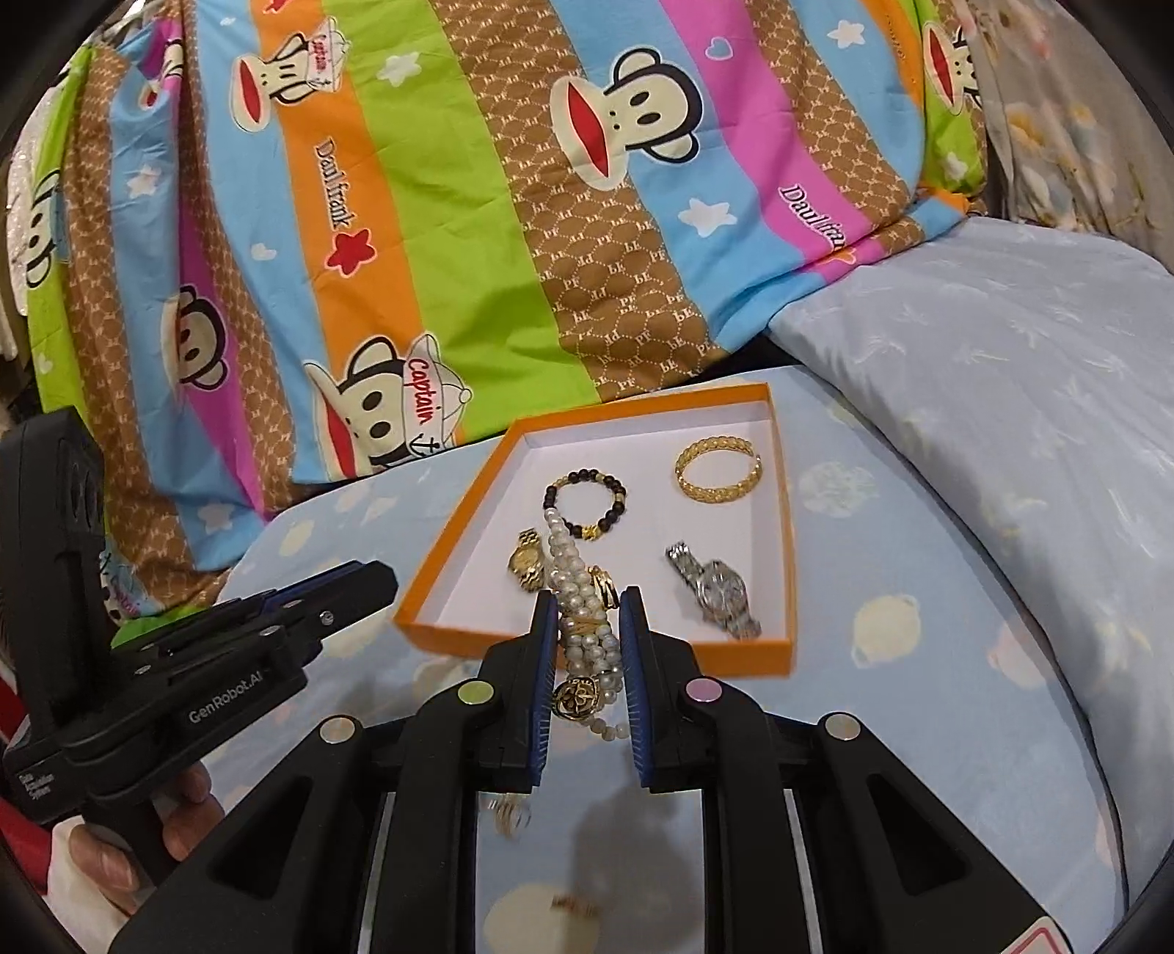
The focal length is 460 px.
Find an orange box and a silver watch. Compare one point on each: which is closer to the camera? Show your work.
Orange box: pixel (462, 604), depth ≈ 26.8 cm
Silver watch: pixel (715, 584), depth ≈ 20.5 cm
Comparison: 20.5 < 26.8
Answer: silver watch
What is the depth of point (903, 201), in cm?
39.2
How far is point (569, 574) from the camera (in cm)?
13.5
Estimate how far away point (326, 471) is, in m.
0.512
